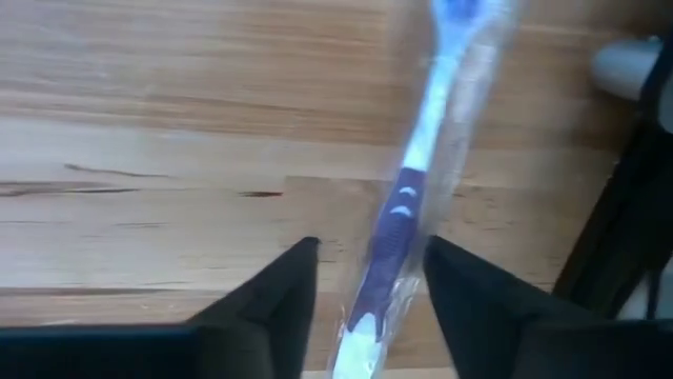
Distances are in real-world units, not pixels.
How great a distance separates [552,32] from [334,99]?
0.058m

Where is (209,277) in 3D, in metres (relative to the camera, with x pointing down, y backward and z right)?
(0.026, -0.098, -0.039)

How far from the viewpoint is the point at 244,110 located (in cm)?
7.7

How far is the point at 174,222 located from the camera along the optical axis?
8.8cm

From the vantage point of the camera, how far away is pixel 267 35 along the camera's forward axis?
0.072 metres

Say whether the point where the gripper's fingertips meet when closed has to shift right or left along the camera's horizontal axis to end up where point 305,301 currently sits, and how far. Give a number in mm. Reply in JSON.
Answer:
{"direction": "left", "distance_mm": 20}

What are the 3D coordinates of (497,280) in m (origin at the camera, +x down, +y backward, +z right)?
(0.020, -0.073, 0.033)

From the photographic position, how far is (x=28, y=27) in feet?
0.218

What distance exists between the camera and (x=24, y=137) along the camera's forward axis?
0.075 metres

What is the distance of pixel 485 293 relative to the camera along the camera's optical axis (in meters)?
0.069

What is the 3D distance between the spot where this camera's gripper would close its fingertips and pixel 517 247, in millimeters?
46

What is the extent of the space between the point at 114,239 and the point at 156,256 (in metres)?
0.011

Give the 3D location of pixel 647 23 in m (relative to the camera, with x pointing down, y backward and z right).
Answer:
(-0.043, -0.089, 0.080)

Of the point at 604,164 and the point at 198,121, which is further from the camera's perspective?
the point at 604,164

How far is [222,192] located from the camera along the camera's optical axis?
0.279 ft

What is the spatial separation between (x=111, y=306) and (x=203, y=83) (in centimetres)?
7.1

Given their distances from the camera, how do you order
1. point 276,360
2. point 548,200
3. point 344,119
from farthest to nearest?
point 548,200 → point 344,119 → point 276,360

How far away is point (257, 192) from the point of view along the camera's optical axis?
0.087 m

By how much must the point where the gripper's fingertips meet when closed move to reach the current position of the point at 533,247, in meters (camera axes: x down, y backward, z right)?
(0.001, -0.003, 0.052)

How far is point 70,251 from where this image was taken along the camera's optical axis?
0.287ft

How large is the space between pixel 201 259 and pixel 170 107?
0.139ft

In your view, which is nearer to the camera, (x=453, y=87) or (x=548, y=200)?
(x=453, y=87)

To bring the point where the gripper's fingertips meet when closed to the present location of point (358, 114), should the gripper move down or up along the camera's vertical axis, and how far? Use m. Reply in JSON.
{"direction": "up", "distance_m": 0.036}

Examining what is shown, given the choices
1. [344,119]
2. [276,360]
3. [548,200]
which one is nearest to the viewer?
[276,360]

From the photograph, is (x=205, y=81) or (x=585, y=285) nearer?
(x=205, y=81)

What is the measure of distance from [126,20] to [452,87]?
7.3 cm

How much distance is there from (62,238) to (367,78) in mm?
87
